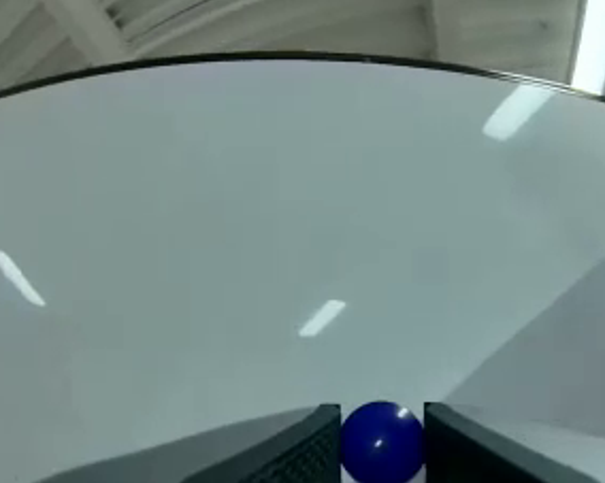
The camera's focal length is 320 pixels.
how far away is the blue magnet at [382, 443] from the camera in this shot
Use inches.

3.5in

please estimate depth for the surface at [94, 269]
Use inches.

8.8in

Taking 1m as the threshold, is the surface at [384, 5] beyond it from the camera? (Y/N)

Y

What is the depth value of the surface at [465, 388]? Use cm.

15.9cm

